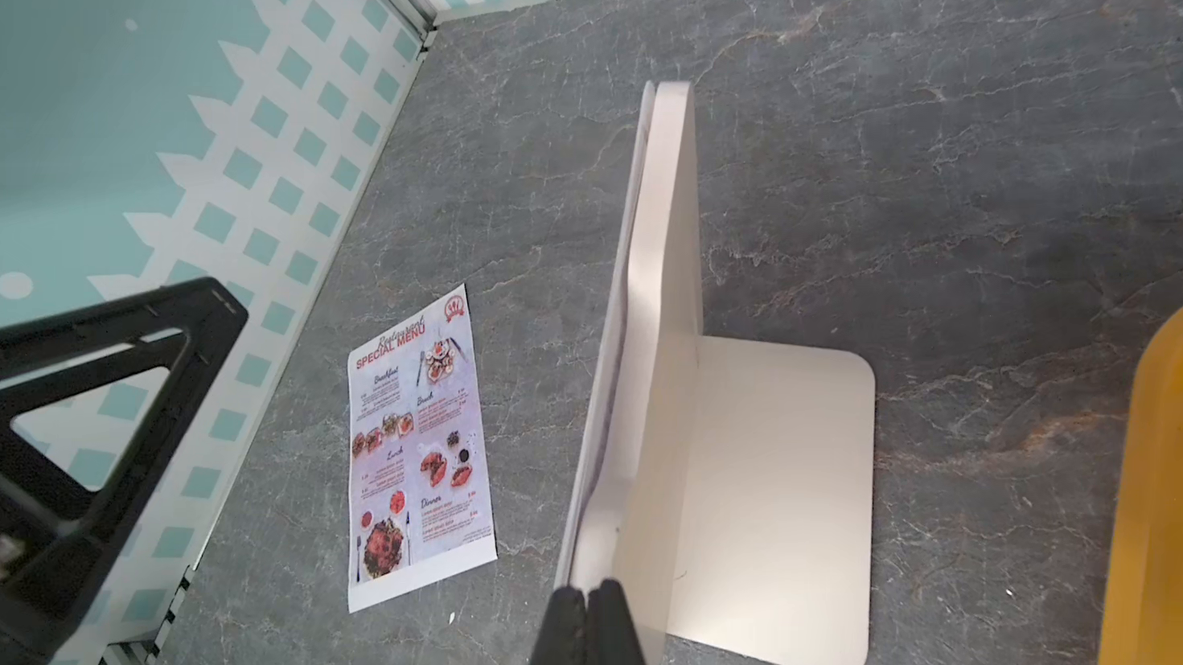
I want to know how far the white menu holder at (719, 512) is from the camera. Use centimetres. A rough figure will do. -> approx. 30 centimetres
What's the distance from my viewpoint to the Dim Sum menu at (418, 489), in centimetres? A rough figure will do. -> approx. 42 centimetres
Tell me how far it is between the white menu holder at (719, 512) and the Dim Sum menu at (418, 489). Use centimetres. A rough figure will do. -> approx. 23 centimetres
